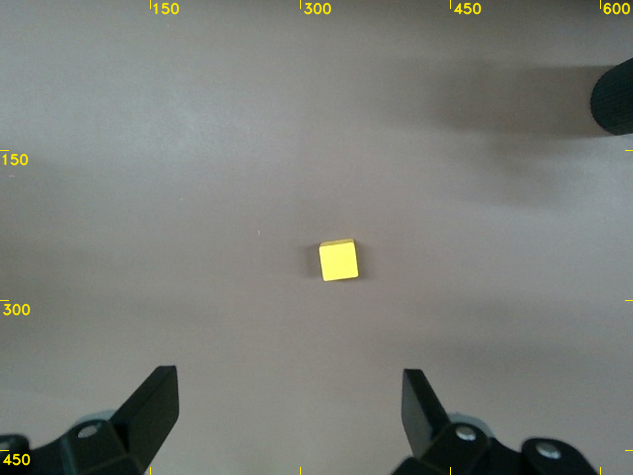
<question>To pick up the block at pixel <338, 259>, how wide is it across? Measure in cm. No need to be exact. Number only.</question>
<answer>6</answer>
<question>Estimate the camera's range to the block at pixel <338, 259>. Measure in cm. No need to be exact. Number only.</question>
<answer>54</answer>
